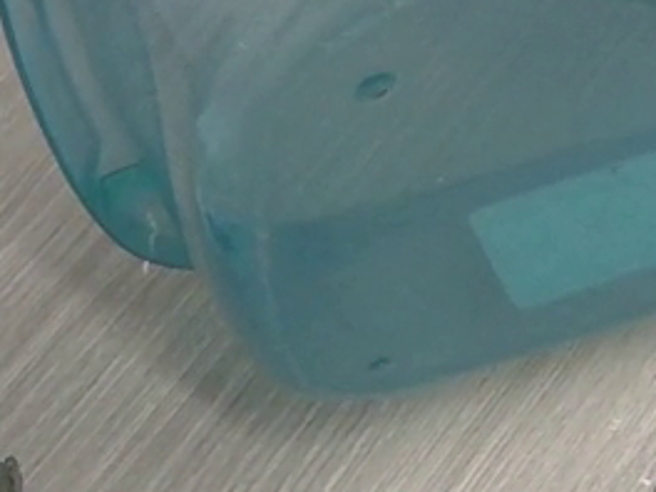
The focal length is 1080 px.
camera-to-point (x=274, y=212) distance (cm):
24.0
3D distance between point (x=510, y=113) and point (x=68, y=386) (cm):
21.8
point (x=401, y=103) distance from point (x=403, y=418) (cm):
18.5
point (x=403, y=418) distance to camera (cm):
38.1
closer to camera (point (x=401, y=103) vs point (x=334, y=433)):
point (x=401, y=103)
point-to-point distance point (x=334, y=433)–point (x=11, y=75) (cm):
19.3
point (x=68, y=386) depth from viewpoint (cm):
38.7
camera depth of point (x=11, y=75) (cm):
43.7
